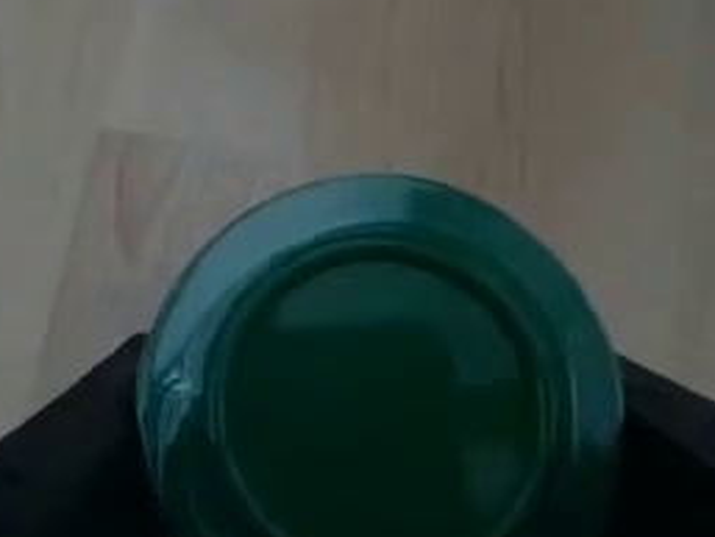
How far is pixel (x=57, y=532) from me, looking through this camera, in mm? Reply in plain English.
Along the camera's viewing axis, pixel (x=57, y=532) is 61 mm out.

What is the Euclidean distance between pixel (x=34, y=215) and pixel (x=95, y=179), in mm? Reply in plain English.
The straight-line distance between pixel (x=34, y=215) and pixel (x=95, y=179) is 15 mm.

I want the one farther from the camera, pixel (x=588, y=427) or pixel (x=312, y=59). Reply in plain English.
Measured from the camera, the farther of pixel (x=588, y=427) and pixel (x=312, y=59) is pixel (x=312, y=59).

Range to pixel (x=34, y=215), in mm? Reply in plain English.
Along the camera's viewing axis, pixel (x=34, y=215) is 192 mm out.

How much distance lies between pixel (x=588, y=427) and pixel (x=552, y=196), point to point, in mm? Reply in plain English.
The direct distance between pixel (x=588, y=427) and pixel (x=552, y=196) works out to 123 mm.

